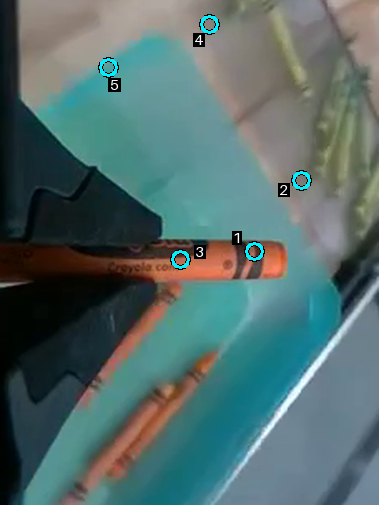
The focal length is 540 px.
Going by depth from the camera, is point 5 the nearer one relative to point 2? Yes
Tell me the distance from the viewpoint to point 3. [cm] About 10.9 cm
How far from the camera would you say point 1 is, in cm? About 11.8 cm
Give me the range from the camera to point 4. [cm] About 33.7 cm
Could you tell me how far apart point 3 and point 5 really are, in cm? About 17.0 cm
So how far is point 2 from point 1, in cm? About 27.4 cm
